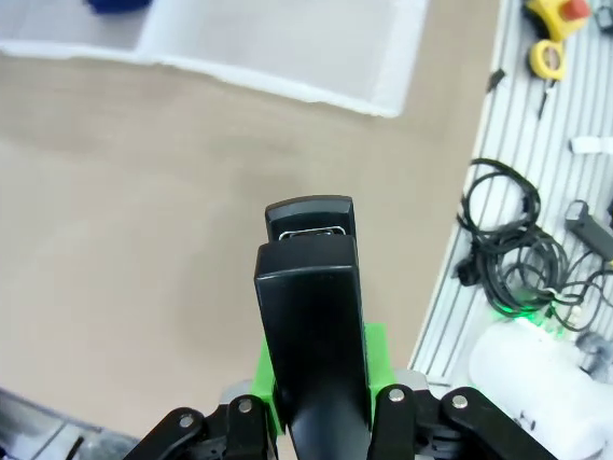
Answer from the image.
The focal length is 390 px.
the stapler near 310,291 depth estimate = 10.2 cm
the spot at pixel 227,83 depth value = 35.3 cm
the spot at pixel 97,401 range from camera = 39.4 cm
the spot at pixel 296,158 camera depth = 37.1 cm
